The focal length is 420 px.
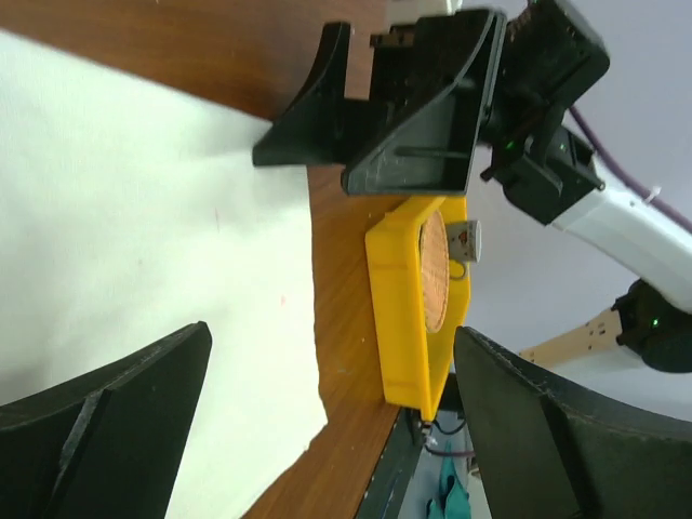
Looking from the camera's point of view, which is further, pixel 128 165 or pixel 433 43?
pixel 433 43

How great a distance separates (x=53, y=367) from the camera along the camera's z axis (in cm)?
16.4

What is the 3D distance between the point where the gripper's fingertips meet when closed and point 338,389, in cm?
27.6

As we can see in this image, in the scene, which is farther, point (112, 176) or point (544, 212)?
point (544, 212)

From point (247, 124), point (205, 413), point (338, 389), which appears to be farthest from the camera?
point (338, 389)

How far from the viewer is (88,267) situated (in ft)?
0.580

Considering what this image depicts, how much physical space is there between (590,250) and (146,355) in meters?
0.865

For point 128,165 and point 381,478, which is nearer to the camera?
point 128,165

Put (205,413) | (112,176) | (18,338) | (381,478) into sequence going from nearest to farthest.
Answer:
1. (18,338)
2. (112,176)
3. (205,413)
4. (381,478)

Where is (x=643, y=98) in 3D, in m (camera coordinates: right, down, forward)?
(0.485, -0.273, 0.694)

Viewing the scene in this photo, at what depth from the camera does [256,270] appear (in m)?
0.284

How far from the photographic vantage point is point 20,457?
63 millimetres

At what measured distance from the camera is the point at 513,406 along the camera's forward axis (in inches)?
3.71

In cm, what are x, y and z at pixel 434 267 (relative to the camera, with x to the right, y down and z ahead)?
(11.4, 0.6, 59.2)

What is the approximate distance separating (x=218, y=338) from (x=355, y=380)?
8.89 inches

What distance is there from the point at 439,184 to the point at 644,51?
2.166 ft

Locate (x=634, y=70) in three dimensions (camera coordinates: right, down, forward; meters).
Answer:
(0.463, -0.317, 0.686)

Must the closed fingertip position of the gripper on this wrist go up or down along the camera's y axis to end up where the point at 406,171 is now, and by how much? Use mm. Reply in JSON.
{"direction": "up", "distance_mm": 76}

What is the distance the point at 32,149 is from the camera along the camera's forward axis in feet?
0.517

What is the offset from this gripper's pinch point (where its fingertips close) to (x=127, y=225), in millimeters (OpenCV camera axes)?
(-96, -42, 45)

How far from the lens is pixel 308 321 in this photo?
1.146ft

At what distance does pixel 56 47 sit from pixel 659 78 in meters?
0.830

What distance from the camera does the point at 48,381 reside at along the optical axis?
0.531 ft

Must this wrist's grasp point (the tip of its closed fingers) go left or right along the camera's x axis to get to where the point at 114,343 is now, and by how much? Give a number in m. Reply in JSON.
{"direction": "left", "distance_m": 0.099}

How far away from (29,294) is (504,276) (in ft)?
2.813

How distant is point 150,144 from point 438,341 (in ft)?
1.741

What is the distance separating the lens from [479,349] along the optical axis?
11.9cm
